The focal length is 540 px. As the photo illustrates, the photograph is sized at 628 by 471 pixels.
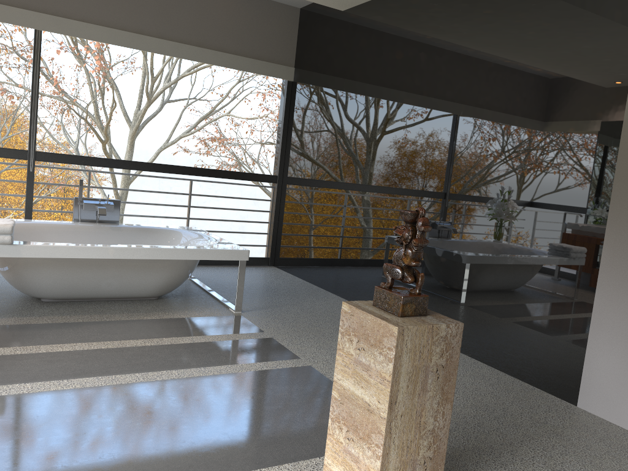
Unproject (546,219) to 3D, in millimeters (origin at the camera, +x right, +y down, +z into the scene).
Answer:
(1413, -66, 3310)

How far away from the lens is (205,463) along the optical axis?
2095mm

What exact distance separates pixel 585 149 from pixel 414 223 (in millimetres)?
1757

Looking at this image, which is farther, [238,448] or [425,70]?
[425,70]

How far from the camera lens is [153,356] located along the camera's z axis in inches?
125

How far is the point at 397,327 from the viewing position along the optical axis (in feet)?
5.63

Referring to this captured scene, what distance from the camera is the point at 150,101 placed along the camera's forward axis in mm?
17002

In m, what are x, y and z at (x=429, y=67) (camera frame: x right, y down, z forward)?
(0.91, -1.28, 4.28)

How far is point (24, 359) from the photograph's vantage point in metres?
2.91

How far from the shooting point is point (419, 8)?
4411mm

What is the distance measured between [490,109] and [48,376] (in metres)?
3.14

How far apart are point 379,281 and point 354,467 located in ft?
9.47

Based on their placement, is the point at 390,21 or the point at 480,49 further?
the point at 390,21

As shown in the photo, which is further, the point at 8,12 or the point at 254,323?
the point at 8,12

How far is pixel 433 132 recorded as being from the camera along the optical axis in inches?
165

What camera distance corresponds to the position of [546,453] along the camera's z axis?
97.5 inches

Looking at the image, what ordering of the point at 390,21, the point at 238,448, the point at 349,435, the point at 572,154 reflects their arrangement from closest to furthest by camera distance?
the point at 349,435 → the point at 238,448 → the point at 572,154 → the point at 390,21

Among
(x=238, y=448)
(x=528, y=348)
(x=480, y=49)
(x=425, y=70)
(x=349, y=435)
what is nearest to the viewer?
(x=349, y=435)

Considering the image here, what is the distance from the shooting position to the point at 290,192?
20.4 feet

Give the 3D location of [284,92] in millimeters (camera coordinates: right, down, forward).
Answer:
(-596, -2759, 10890)

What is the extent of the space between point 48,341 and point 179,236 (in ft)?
6.25

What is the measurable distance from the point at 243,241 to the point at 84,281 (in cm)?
428

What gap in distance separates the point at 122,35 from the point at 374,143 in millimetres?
2694
